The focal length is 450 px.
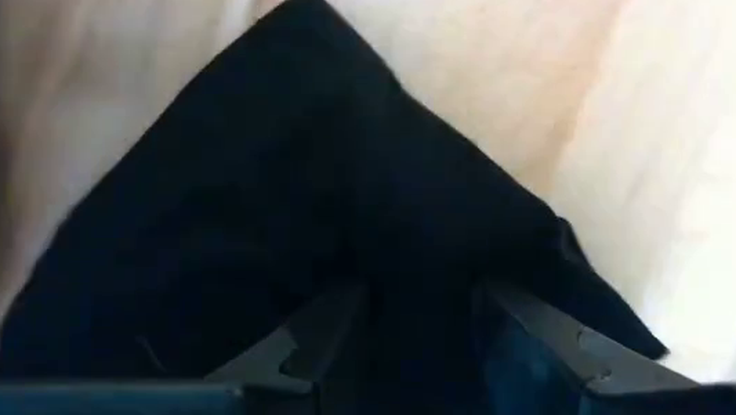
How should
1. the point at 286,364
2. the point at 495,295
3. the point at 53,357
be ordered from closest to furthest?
the point at 286,364
the point at 495,295
the point at 53,357

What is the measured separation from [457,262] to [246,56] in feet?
0.23

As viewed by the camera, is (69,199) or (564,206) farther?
(564,206)

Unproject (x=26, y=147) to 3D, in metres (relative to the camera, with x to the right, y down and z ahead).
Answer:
(-0.078, -0.014, 0.104)

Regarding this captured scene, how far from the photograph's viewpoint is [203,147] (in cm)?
10.6

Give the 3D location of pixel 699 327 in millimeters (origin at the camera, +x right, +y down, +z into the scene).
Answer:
(113, 41, 147)

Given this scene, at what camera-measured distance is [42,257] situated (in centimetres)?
10.7

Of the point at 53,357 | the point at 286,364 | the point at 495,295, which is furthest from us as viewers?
the point at 53,357

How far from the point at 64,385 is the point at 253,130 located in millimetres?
77

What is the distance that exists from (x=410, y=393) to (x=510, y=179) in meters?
0.06

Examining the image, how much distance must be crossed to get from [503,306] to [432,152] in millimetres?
42

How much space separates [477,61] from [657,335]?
0.11 meters

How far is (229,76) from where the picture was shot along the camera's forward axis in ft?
0.34

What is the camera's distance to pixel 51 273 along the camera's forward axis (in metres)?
0.11

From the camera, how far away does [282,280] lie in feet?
0.37

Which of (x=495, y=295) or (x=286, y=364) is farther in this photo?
(x=495, y=295)

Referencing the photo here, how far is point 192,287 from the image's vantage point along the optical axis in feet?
0.36

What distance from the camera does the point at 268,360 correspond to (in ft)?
0.21

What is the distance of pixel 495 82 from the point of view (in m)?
0.12

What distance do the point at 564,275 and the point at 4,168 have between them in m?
0.14

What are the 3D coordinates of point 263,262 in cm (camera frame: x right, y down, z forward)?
(-2.6, 1.4, 11.1)

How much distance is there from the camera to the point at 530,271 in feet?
0.38
